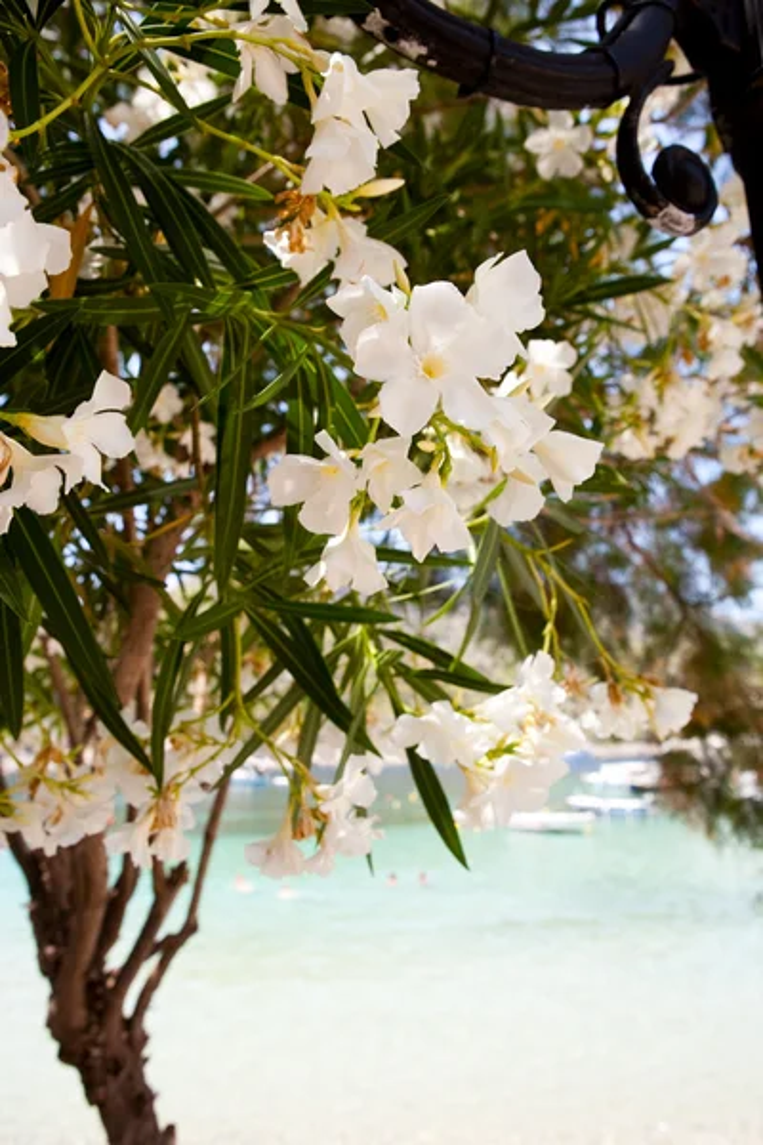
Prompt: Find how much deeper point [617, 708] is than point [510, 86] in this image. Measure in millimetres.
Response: The camera's distance to point [617, 708] is greater than its distance to point [510, 86] by 360 millimetres.

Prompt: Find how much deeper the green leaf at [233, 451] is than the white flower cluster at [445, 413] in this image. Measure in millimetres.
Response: The camera's distance to the green leaf at [233, 451] is greater than its distance to the white flower cluster at [445, 413] by 206 millimetres.

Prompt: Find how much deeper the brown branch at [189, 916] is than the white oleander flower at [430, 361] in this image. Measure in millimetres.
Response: The camera's distance to the brown branch at [189, 916] is greater than its distance to the white oleander flower at [430, 361] by 796 millimetres.

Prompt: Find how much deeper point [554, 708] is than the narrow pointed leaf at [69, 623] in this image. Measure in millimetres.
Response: The camera's distance to point [554, 708] is greater than its distance to the narrow pointed leaf at [69, 623] by 119 millimetres.

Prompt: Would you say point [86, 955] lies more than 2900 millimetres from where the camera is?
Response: No.

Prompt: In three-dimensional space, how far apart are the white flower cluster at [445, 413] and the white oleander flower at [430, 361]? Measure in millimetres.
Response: The vector from the white flower cluster at [445, 413] to the white oleander flower at [430, 361] has a length of 17 millimetres.

